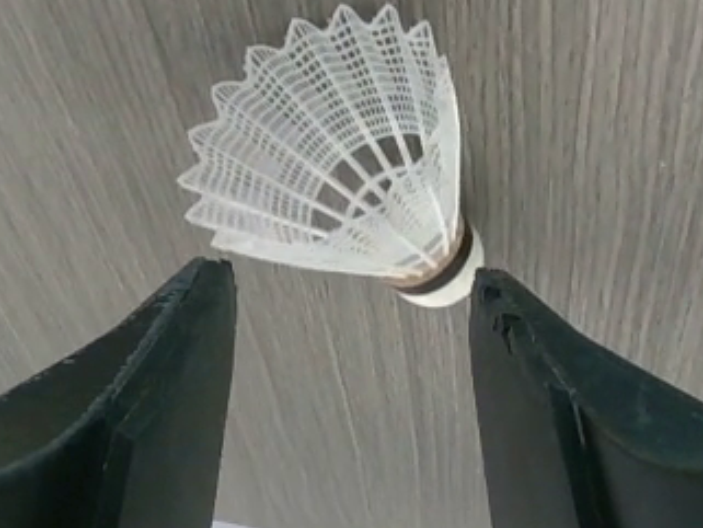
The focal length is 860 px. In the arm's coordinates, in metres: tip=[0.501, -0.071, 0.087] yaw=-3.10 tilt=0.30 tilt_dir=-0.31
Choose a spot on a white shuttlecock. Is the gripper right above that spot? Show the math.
White shuttlecock: pixel (327, 171)
Going straight down, the gripper lands at: (433, 60)
Gap right in the picture: about -0.021 m
Gap up in the picture: about -0.028 m
Picture right, in the arm's axes = (cos(yaw), sin(yaw)) = (cos(-3.10), sin(-3.10)) = (-0.999, -0.042)
Picture up, in the arm's axes = (-sin(yaw), cos(yaw)) = (0.042, -0.999)
Move = gap right * picture right + gap up * picture up = -0.021 * (-0.999, -0.042) + (-0.028) * (0.042, -0.999) = (0.020, 0.029) m
Goal = tip + move = (0.501, -0.071) + (0.020, 0.029) = (0.521, -0.042) m
Distance to move = sqrt(0.020^2 + 0.029^2) = 0.035 m
Lined up (within 0.02 m)? 0.035 >= 0.02, so no
